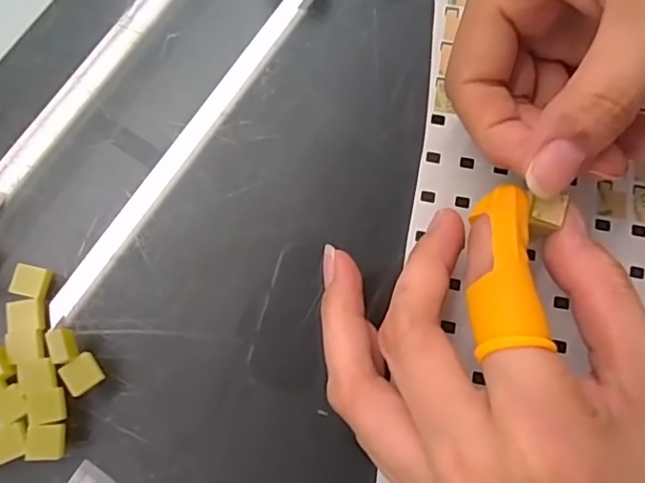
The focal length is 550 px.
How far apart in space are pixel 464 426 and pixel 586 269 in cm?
5.9

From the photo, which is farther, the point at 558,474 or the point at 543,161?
the point at 543,161

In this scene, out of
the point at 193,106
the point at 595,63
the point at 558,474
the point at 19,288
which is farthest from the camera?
the point at 193,106

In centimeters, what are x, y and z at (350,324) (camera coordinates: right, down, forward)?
(0.8, 2.5, 16.5)

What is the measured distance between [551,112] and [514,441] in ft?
0.282

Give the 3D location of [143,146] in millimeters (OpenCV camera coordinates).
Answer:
(-320, -171, 965)

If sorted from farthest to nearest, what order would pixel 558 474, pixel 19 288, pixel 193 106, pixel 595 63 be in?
pixel 193 106, pixel 19 288, pixel 595 63, pixel 558 474

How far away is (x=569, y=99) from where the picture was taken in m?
0.151

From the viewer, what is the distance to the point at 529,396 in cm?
13.2

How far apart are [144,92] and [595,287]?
2.934 ft

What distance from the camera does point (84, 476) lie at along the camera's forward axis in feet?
6.914

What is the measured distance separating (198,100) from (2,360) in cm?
86.3

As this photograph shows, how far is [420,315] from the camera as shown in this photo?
155 mm

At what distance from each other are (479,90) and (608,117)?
0.121 feet

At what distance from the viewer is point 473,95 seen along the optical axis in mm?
169

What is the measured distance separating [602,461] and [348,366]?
0.064m

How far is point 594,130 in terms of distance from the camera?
0.488ft

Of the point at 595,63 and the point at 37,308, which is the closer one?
the point at 595,63

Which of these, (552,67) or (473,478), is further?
(552,67)

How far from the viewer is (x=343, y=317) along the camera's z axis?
0.165 m

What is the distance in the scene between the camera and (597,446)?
0.415 ft

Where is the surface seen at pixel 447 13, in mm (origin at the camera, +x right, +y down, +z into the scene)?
(47, -86, 211)

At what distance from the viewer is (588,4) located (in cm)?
15.6
